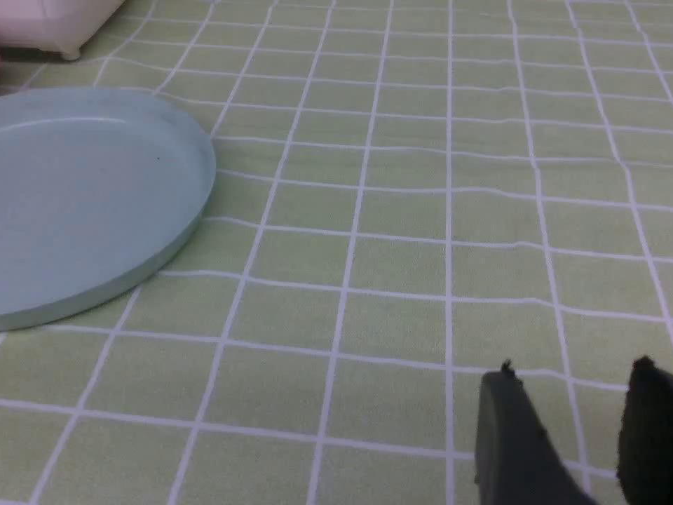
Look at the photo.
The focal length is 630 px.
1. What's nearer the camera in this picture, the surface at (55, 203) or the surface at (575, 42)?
The surface at (55, 203).
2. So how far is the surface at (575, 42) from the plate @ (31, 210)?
About 380 millimeters.
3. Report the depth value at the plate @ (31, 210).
About 328 millimeters.
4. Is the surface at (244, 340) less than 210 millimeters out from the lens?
No.
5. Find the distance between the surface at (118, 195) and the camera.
About 337 millimeters.
